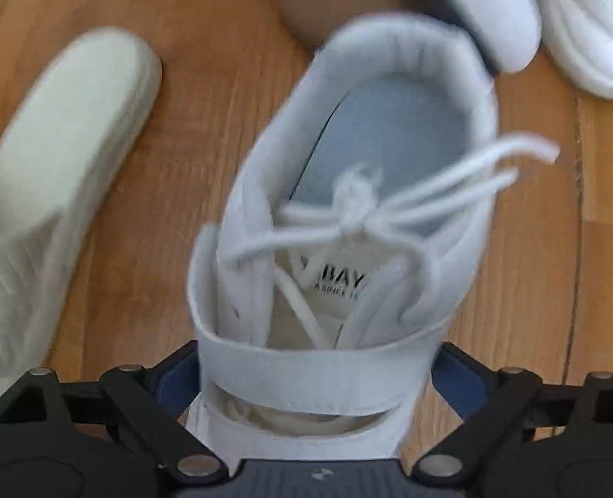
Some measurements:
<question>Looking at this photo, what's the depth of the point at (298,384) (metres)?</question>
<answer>The point at (298,384) has a depth from the camera of 0.096 m.</answer>
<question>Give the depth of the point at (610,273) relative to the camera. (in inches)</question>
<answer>The point at (610,273) has a depth from the camera of 7.5 in.</answer>
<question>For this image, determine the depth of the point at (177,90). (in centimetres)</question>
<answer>The distance from the camera to the point at (177,90) is 22.4 cm.</answer>
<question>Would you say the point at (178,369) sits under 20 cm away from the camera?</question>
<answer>Yes.</answer>
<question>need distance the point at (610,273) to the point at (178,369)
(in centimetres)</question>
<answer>The segment joining the point at (610,273) and the point at (178,369) has a length of 22.8 cm.</answer>
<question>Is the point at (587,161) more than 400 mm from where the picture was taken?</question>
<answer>No.</answer>
